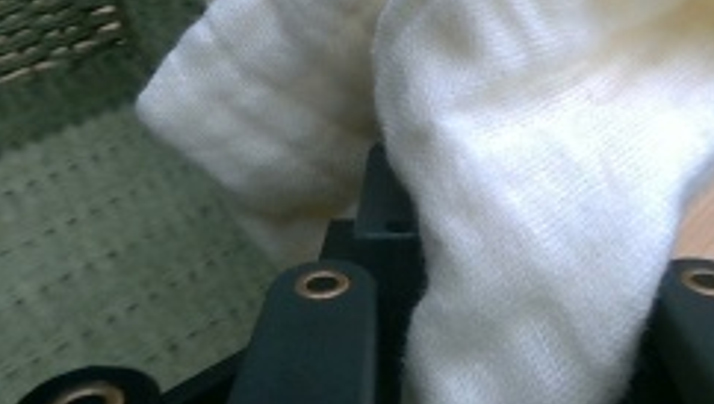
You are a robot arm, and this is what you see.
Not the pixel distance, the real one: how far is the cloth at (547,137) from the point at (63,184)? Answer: Around 28.1 cm, point to point.
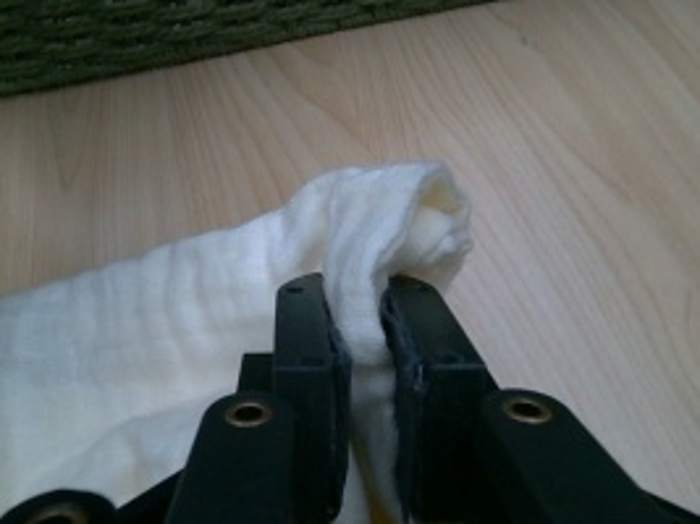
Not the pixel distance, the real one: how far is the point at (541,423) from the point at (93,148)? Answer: Around 24.7 cm, point to point.
